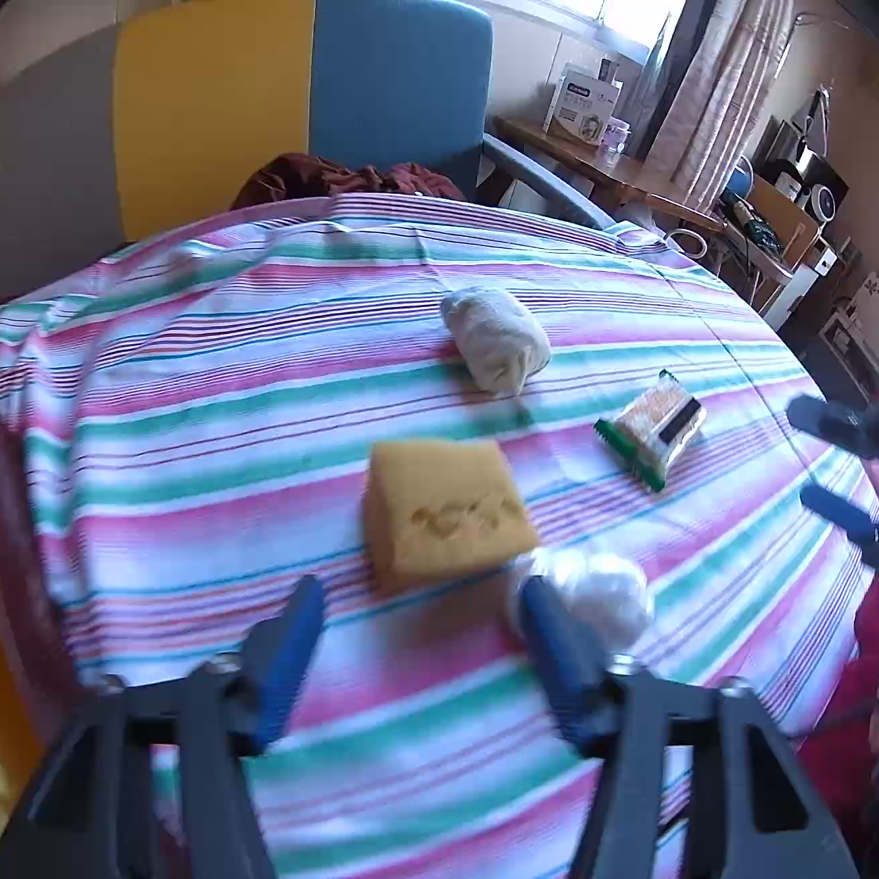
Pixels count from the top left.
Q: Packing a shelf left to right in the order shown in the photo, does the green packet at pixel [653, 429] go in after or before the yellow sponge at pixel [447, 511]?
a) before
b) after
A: b
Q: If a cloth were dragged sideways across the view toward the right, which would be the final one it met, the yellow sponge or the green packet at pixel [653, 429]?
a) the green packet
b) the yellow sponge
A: a
